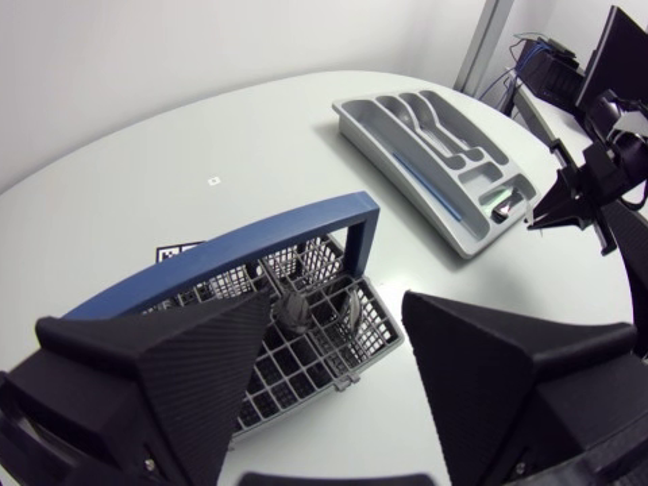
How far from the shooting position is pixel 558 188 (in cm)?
28.8

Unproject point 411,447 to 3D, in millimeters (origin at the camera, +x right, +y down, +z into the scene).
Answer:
(91, 224, 269)

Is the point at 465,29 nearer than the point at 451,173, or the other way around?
the point at 451,173

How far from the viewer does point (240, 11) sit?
48.0 cm

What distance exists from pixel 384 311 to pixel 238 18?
0.619 m

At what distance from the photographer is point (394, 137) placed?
20.70 inches

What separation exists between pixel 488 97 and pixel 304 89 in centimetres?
108.1

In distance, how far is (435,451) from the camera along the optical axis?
0.873 ft

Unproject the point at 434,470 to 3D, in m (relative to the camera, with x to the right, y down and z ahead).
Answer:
(0.116, 0.254, 0.253)

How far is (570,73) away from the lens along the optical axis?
779mm

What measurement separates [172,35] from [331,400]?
0.656 m

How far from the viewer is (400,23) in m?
0.728

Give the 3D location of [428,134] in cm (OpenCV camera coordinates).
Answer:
(22.0, -22.7, 58.9)

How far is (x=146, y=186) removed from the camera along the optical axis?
42.9 centimetres

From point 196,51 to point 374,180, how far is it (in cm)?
45.1

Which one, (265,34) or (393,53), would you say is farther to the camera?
(393,53)

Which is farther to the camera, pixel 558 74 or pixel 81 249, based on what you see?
pixel 558 74

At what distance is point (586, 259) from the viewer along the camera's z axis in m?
0.450

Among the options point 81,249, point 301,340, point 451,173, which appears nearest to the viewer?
point 301,340

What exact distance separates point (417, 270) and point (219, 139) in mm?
402

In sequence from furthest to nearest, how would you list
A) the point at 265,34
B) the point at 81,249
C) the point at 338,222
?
the point at 265,34, the point at 81,249, the point at 338,222

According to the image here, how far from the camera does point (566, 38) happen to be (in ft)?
3.721

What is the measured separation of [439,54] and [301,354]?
1.155 meters
